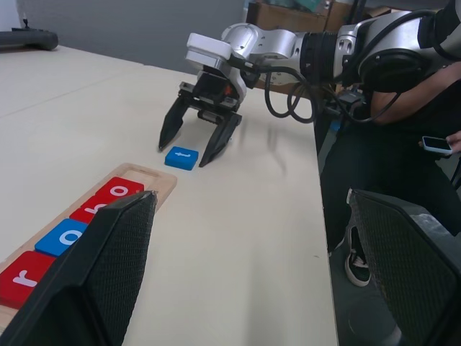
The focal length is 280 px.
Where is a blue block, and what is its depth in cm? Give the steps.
Position in the image: (61, 237)
Edge pixels: (44, 252), (79, 221)
Size in pixels = sqrt((79 - 44)^2 + (252 - 221)^2) = 47 px
True size: about 2.9 cm
Depth = focal length * true size / size in pixels = 280 * 2.9 / 47 = 17.3 cm
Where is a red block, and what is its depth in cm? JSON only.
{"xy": [21, 277], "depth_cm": 14.7}
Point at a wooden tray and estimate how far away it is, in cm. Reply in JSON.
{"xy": [155, 180], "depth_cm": 26.4}
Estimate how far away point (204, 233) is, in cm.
21.7
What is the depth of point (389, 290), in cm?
7.8
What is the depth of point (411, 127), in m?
0.88
